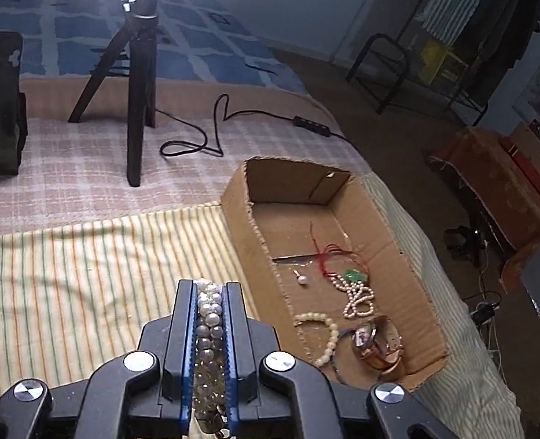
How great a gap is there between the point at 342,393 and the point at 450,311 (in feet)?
1.553

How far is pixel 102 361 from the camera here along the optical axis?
0.232 meters

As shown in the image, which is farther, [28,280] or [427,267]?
[427,267]

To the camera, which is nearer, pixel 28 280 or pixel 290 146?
pixel 28 280

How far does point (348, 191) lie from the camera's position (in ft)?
1.477

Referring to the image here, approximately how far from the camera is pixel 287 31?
1.871 m

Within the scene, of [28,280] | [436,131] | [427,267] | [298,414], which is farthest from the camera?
[436,131]

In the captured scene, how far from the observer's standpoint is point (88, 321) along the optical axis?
0.809 feet

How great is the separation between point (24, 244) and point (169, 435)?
0.873 feet

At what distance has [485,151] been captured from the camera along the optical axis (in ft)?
4.892

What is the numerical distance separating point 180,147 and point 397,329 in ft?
1.126

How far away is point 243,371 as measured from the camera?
0.261 feet

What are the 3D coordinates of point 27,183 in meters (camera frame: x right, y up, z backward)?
(-0.239, 0.034, -0.295)

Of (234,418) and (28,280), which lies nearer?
(234,418)

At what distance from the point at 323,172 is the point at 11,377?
384 mm

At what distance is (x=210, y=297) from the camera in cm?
12.0

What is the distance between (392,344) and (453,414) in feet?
0.466

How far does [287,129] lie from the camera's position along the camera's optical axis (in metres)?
0.578

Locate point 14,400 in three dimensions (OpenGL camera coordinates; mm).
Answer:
(-52, -41, -55)

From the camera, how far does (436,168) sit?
5.680 ft

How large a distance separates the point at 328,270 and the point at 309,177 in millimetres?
112

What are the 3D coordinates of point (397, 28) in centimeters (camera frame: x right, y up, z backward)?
(95.5, 129.8, -214.4)

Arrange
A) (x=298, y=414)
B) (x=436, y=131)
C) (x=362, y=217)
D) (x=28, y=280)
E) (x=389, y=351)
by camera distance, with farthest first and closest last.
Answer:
(x=436, y=131)
(x=362, y=217)
(x=389, y=351)
(x=28, y=280)
(x=298, y=414)
